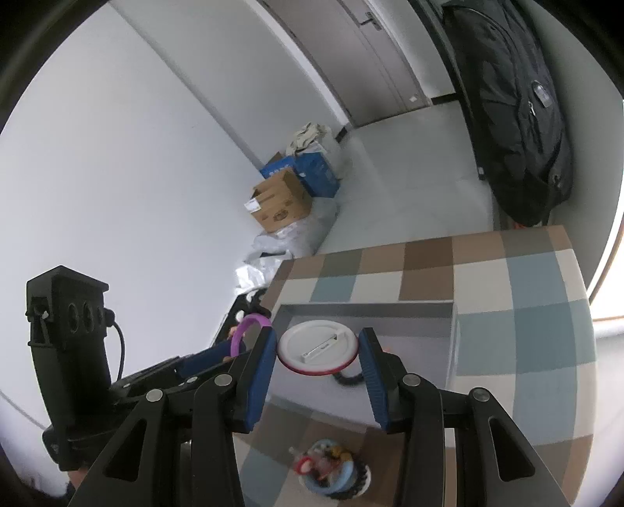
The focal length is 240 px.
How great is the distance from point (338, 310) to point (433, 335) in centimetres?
9.4

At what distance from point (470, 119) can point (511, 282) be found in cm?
83.9

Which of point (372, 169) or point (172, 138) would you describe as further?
point (372, 169)

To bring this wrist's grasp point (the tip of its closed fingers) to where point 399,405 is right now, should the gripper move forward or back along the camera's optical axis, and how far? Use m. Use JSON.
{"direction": "back", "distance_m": 0.062}

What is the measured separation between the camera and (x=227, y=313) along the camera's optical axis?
1100 millimetres

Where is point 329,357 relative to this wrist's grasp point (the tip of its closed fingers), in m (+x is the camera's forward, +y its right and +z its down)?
(-0.022, 0.004, 0.004)

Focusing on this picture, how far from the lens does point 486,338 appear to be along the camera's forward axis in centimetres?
17.0

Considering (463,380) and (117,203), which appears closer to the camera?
(463,380)

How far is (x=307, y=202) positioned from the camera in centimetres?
117.6

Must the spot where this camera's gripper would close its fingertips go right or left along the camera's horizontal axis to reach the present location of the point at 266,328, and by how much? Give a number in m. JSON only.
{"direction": "left", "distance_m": 0.027}

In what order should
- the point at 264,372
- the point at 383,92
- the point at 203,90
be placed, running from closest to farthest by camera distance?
1. the point at 264,372
2. the point at 203,90
3. the point at 383,92

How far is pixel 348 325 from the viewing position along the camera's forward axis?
241 mm

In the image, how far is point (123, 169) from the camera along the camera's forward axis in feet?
2.259

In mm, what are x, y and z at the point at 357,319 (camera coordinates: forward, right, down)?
(227, 37, 47)

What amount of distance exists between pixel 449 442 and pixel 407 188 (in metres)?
1.144

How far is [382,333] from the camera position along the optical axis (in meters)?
0.229

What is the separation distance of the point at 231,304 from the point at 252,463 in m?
0.990

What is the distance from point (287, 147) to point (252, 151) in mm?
228

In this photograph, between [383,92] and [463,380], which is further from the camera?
[383,92]

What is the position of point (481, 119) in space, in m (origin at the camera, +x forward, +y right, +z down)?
(0.279, 0.277, -0.258)

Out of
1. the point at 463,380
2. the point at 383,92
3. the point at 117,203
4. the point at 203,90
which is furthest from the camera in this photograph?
the point at 383,92

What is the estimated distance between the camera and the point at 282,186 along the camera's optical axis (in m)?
1.061

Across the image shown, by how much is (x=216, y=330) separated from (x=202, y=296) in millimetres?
180

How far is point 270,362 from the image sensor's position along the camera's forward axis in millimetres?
100

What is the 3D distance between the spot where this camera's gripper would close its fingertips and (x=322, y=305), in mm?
101

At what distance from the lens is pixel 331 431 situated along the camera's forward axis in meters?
0.195

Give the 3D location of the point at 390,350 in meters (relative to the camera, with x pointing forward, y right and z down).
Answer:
(0.220, 0.070, 0.077)
